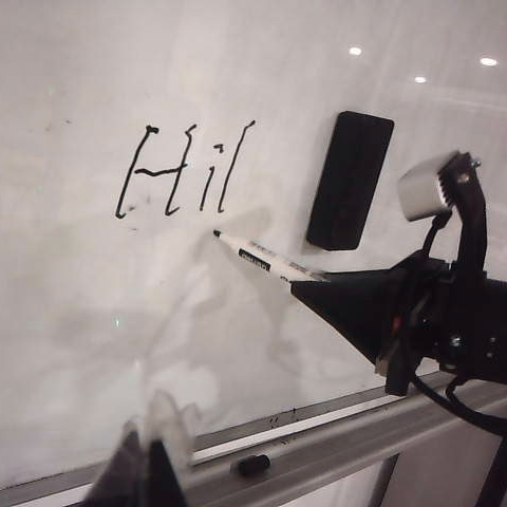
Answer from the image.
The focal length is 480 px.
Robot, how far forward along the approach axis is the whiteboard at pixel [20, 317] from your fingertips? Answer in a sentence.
Measured along the approach axis, the fingertips are short of the whiteboard by 7.6 inches.
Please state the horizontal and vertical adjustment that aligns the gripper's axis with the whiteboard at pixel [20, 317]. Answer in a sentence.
The alignment correction needed for the whiteboard at pixel [20, 317] in the gripper's frame is 4.1 inches to the left and 4.4 inches down.
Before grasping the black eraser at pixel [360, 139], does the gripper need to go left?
no
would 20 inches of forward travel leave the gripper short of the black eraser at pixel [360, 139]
no
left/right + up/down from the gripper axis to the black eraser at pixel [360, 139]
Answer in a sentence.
The alignment correction needed for the black eraser at pixel [360, 139] in the end effector's frame is 6.2 inches to the right and 1.4 inches down.
